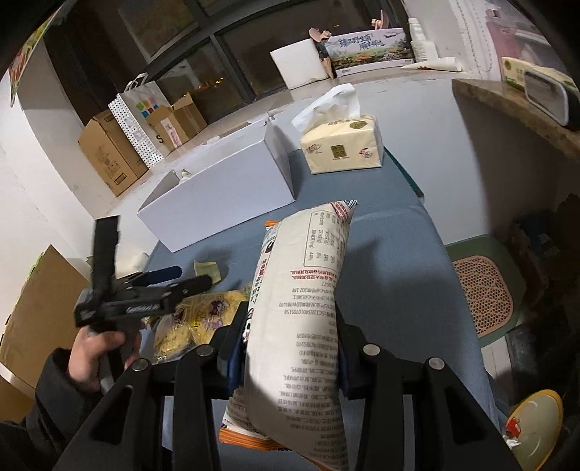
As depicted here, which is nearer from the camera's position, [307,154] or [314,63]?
[307,154]

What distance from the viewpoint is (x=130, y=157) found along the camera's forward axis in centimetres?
74.2

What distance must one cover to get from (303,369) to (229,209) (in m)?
0.333

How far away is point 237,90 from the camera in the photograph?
2.717 ft

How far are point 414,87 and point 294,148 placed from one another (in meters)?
0.343

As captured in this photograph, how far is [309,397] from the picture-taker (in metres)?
0.067

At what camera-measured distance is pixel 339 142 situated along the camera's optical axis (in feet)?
1.082

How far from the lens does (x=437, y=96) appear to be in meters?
0.340

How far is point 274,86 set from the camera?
826 millimetres

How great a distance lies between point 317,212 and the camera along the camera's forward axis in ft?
0.411

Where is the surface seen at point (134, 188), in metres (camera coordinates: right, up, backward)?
(-0.554, 0.228, -0.655)

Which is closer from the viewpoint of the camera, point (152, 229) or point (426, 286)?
point (426, 286)

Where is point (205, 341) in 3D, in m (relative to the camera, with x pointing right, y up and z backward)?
(-0.087, -0.099, -0.217)

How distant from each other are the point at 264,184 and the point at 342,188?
124 millimetres

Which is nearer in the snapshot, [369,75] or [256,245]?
[256,245]

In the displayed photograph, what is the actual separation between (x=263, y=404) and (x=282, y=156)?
42.2cm

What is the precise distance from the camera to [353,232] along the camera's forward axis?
270 millimetres

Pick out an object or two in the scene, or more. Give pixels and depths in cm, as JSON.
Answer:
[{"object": "tissue pack", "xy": [343, 146], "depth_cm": 33.4}, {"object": "white printed snack bag", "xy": [304, 308], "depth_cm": 9.1}]
